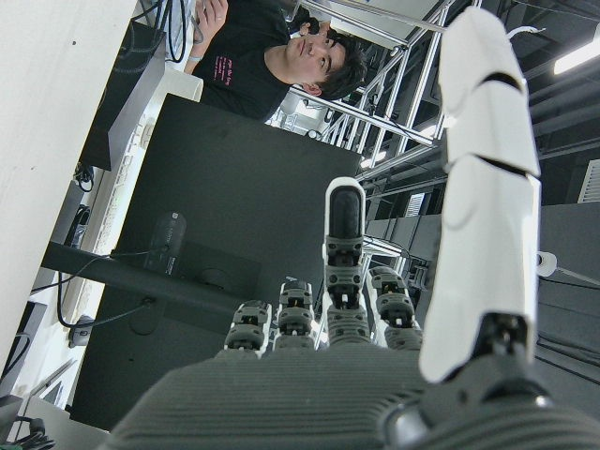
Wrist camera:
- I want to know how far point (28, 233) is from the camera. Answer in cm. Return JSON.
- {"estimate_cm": 40.6}
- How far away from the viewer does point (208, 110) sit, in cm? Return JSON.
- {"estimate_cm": 66.8}
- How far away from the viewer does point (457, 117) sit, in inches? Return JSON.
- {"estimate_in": 4.0}
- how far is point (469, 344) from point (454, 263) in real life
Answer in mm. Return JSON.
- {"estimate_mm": 16}
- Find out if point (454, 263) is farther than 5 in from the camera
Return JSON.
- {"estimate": false}
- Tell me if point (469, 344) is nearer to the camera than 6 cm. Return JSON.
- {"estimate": false}
